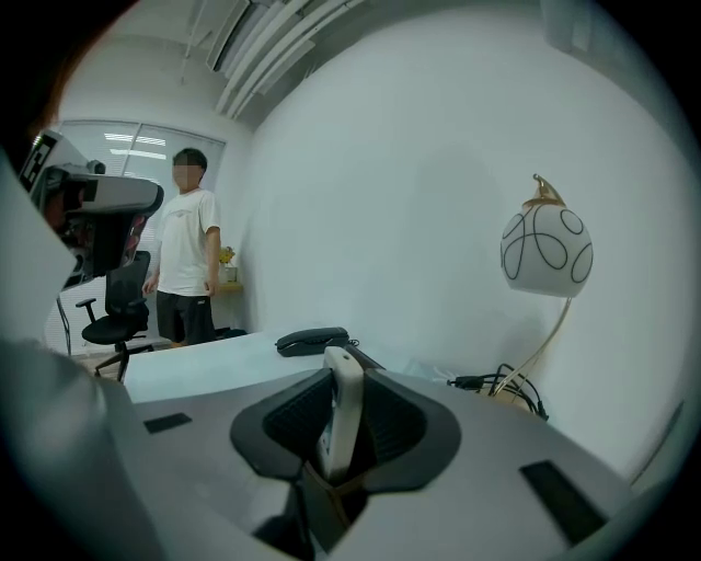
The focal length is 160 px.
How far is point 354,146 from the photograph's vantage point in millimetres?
546

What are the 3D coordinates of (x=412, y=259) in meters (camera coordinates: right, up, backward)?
(0.170, 0.070, -0.439)

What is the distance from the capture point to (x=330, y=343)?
413 mm

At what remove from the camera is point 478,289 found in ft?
1.107

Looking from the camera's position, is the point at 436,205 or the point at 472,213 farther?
the point at 436,205

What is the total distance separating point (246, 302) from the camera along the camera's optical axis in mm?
1256

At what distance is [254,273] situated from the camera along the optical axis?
1128mm

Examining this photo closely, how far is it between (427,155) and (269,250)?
94.2 cm

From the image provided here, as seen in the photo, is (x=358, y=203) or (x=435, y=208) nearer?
(x=435, y=208)

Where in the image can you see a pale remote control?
(341,433)

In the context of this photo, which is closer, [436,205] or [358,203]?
[436,205]

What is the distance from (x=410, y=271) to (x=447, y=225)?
0.157 m

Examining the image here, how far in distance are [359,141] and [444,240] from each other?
0.510m

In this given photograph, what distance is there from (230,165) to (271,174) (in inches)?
41.84

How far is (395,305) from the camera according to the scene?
470 millimetres

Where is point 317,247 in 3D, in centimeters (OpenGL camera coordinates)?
(-14.3, 15.7, -67.9)

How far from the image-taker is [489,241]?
0.318m

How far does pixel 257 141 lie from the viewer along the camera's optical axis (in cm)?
127.6
